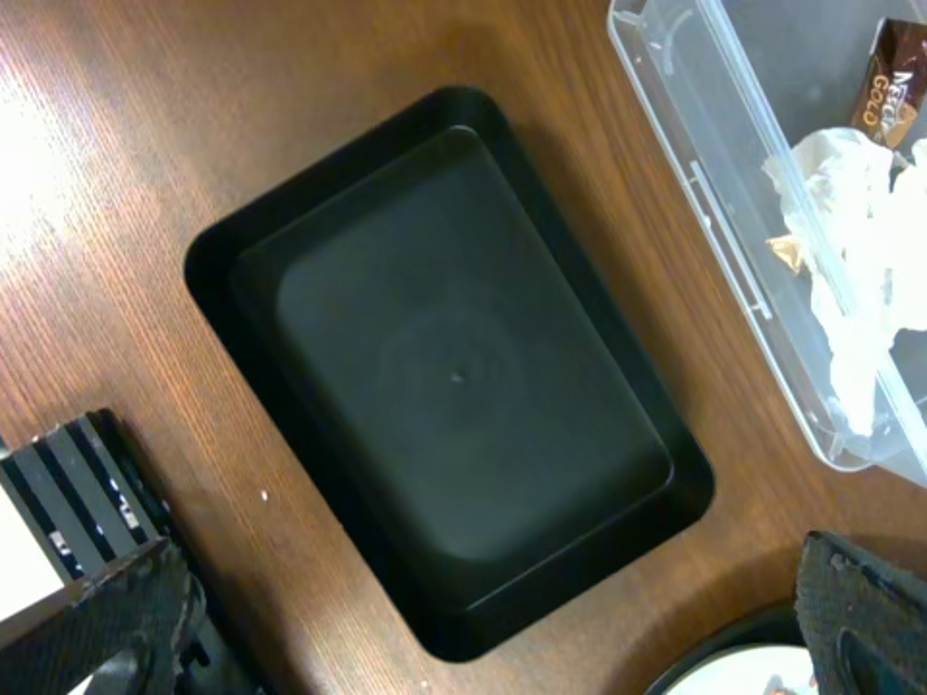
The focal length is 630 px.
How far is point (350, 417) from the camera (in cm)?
36.5
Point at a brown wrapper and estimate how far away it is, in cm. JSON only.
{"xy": [906, 51], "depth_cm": 35.4}
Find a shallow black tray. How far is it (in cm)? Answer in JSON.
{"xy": [394, 286], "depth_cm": 36.2}
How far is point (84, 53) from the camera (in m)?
0.343
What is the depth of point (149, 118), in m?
0.347
